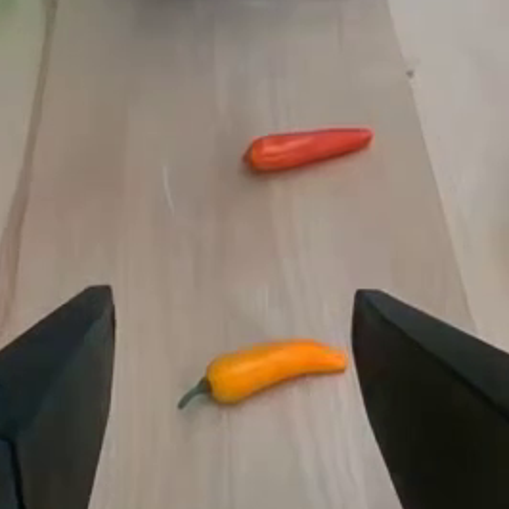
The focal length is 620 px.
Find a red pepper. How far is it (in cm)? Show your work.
Location: (284, 150)
Edge pixels: (245, 156), (369, 143)
Size in pixels = √((369 - 245)² + (156 - 143)²) = 125 px
Physical size ≈ 5.5 cm
Depth = focal length × physical size / size in pixels = 620 × 5.5 / 125 = 27.3 cm
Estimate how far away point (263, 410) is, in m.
0.227
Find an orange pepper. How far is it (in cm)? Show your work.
Location: (245, 370)
Edge pixels: (191, 389), (333, 348)
Size in pixels = √((333 - 191)² + (389 - 348)²) = 148 px
Physical size ≈ 5.5 cm
Depth = focal length × physical size / size in pixels = 620 × 5.5 / 148 = 23.0 cm
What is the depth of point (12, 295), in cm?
27.2
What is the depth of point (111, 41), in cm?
34.9
